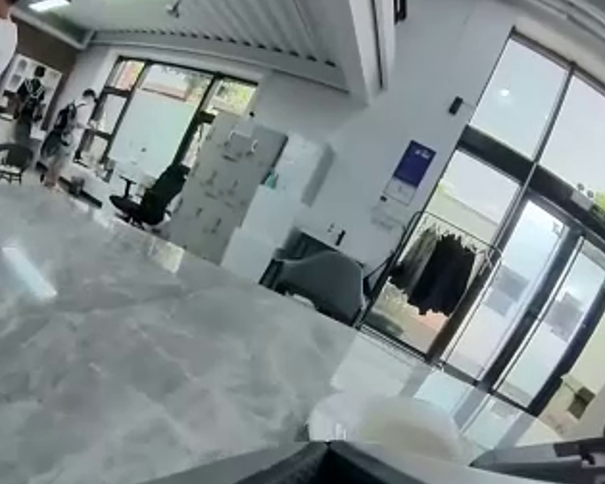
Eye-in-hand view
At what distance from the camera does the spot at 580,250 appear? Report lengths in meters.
2.724 meters, roughly.
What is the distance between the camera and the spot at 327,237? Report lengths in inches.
That's 125.6 inches.
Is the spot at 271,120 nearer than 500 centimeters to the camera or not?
yep
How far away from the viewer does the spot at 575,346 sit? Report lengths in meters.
Roughly 2.603 meters.
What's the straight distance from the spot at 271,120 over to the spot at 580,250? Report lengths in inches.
approx 160.3 inches
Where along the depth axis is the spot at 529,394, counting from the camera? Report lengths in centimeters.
Somewhere near 273.4 centimeters.
